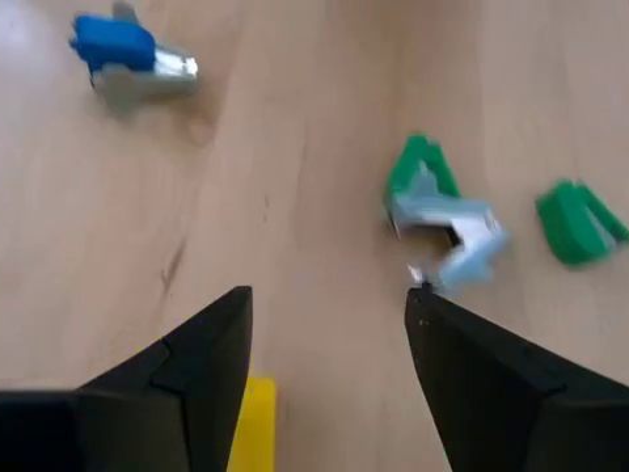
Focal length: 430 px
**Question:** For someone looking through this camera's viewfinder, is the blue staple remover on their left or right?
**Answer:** left

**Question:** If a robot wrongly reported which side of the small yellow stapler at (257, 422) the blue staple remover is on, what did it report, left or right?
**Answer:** right

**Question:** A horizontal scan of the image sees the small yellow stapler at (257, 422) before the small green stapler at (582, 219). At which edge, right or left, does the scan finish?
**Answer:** right

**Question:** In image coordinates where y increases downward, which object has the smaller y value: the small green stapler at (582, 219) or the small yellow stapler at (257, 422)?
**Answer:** the small green stapler

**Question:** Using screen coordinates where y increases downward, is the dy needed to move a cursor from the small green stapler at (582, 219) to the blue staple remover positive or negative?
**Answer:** negative

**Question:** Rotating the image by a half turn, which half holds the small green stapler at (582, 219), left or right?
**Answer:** left

